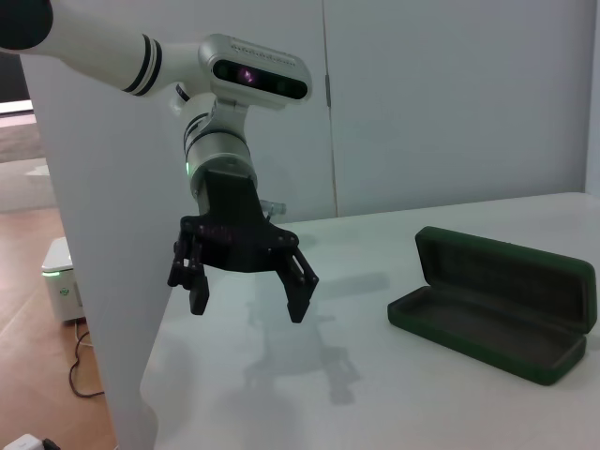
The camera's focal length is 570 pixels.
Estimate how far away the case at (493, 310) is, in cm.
48.5
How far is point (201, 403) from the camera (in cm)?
44.8
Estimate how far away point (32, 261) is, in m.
2.887
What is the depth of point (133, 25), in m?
0.725
